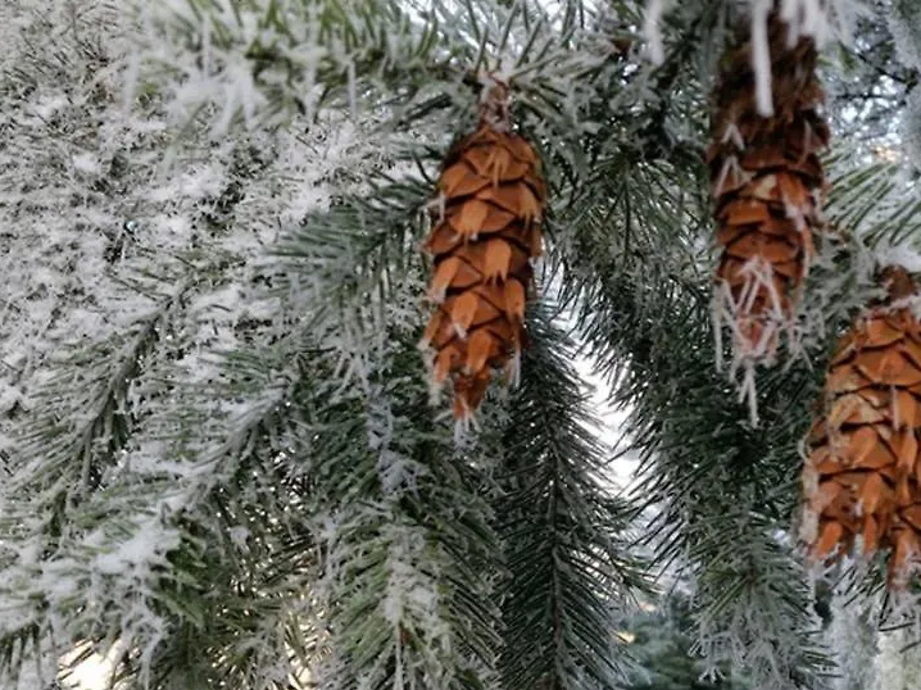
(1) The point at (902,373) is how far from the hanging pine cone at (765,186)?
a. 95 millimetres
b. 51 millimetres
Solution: b
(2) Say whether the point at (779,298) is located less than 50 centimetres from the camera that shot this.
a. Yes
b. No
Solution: a
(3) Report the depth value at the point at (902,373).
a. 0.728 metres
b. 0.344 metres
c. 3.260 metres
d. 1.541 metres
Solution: b
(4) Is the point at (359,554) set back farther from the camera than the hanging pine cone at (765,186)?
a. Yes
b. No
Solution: a
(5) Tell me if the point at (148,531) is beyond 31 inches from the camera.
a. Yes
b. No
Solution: b
